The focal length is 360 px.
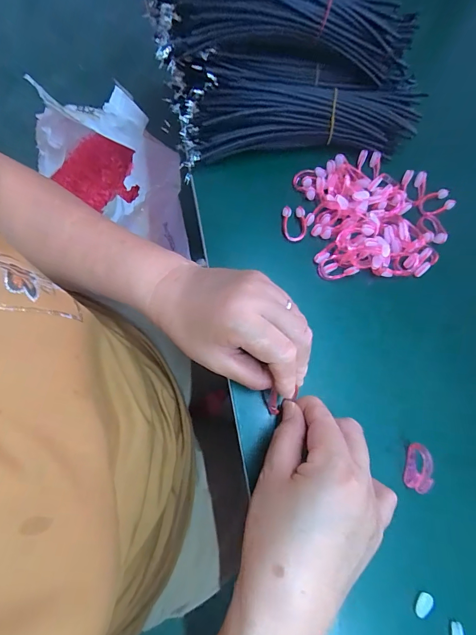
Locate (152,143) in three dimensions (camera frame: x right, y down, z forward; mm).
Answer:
(-168, -342, 700)

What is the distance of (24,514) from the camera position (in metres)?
0.17

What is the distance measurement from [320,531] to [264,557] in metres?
0.04

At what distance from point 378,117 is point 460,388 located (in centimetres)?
27.4

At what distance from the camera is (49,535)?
0.17 metres

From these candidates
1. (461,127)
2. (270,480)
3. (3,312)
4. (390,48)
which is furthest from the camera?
(461,127)

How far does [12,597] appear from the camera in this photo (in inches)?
5.90

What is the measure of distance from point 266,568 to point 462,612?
18.2 cm

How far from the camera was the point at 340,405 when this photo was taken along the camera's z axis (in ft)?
0.99

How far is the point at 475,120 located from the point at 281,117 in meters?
0.69

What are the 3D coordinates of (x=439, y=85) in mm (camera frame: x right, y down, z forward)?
(406, -468, 718)

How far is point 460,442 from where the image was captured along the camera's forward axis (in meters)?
0.29

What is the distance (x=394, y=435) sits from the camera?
0.30 meters

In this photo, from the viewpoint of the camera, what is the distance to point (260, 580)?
19.3 cm

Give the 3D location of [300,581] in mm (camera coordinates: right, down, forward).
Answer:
(33, 140, 188)

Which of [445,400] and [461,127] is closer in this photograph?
[445,400]

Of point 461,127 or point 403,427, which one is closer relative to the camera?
point 403,427

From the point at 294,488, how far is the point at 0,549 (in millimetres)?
149

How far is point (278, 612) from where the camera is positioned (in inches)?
7.31

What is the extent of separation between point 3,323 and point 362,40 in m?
0.39

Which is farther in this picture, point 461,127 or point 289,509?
point 461,127

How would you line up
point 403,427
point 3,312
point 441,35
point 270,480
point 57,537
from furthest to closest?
point 441,35 → point 403,427 → point 270,480 → point 3,312 → point 57,537

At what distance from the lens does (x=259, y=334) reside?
0.23m
